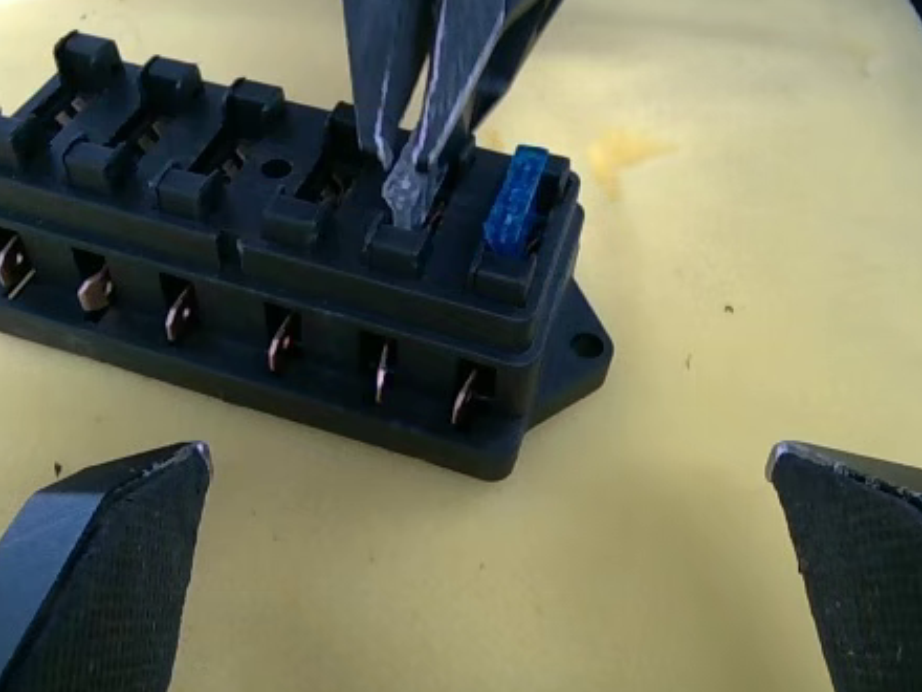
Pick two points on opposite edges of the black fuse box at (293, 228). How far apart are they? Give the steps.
Actual span ~ 4.9 cm
Edges: (247, 406), (324, 112)
Span in the image = sqrt((324 - 247)**2 + (406 - 112)**2) = 304 px
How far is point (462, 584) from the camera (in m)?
0.117
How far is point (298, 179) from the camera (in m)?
0.124
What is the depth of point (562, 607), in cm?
11.5
